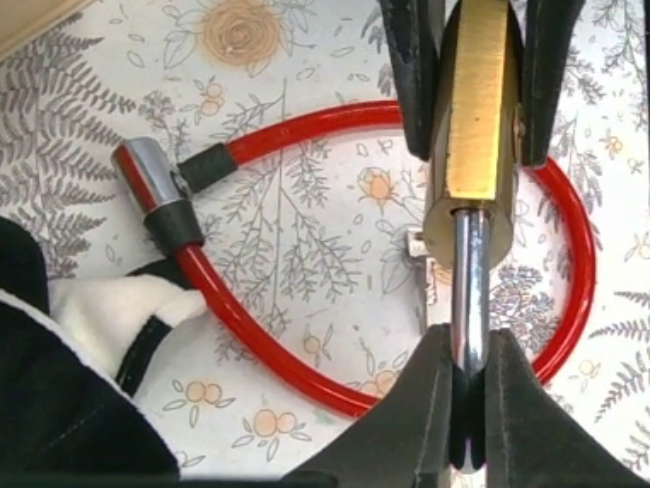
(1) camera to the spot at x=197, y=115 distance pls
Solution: The spot at x=197, y=115 sits 16.3 inches from the camera.
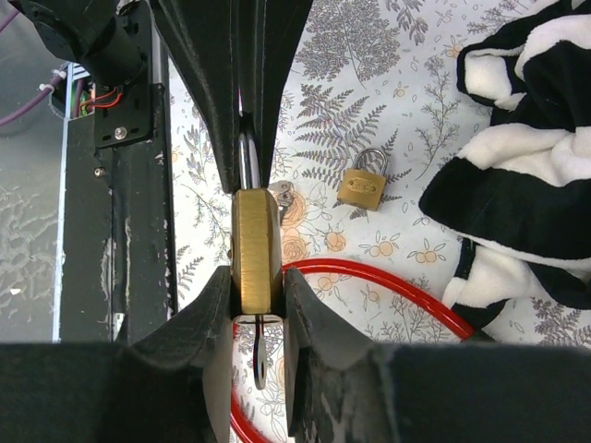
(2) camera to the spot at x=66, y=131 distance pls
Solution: The spot at x=66, y=131 sits 17.8 inches from the camera.
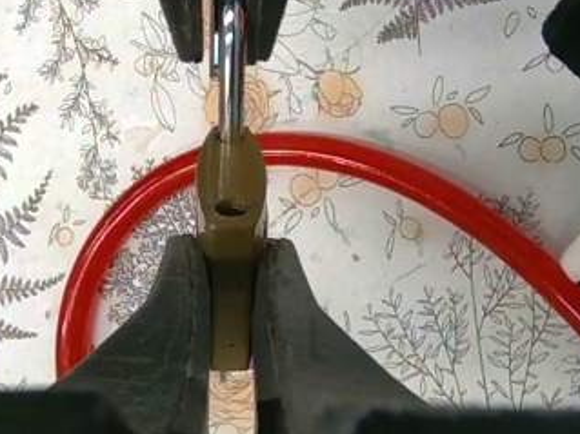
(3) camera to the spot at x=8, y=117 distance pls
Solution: The spot at x=8, y=117 sits 12.8 inches from the camera.
